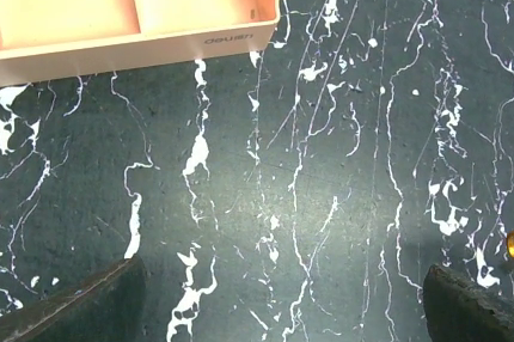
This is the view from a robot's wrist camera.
What is the Euclidean distance from the gripper fingertips to the organizer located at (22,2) in centimetres?
24.4cm
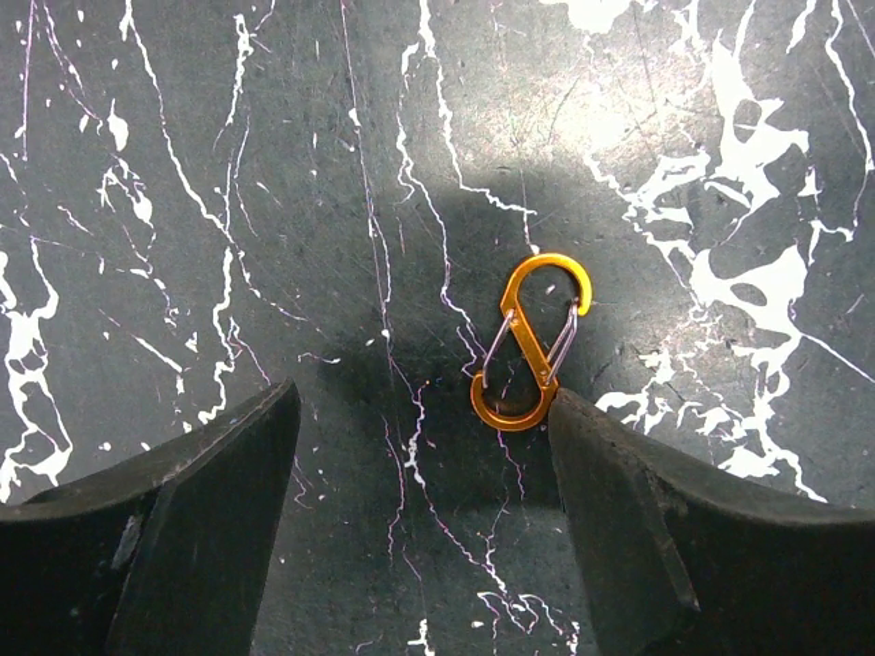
What is the Euclidean distance from the gripper fingertips to the tiny orange S-shaped clip in centimetres?
3.5cm
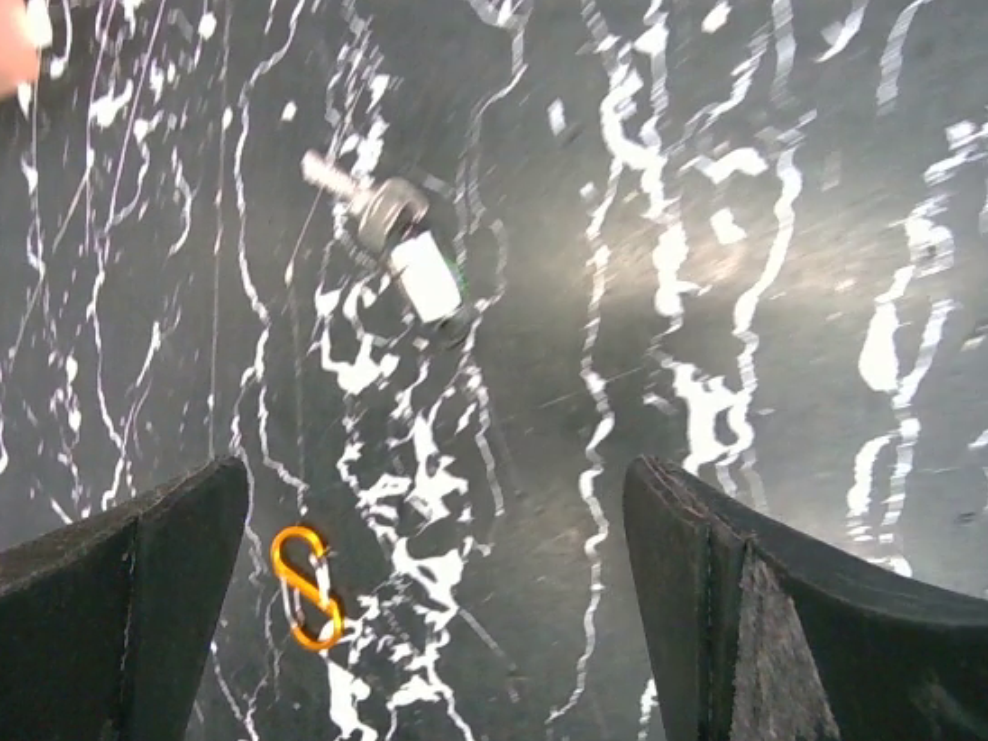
What is the Euclidean distance from the gripper fingertips to the tiny orange S-shaped clip in centimetres?
15.3cm
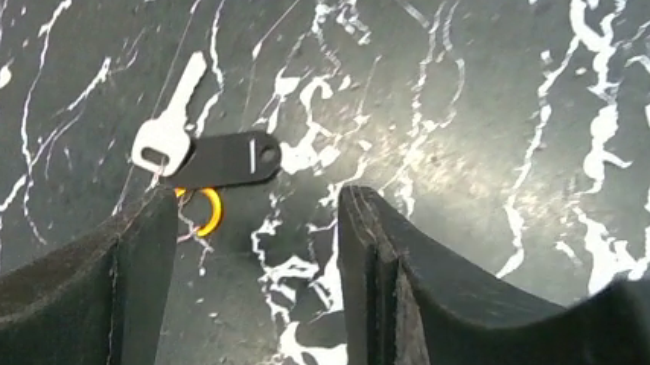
What is the Euclidean distance from the gripper fingertips to the key located at (160,137) in centimetres?
11.1cm
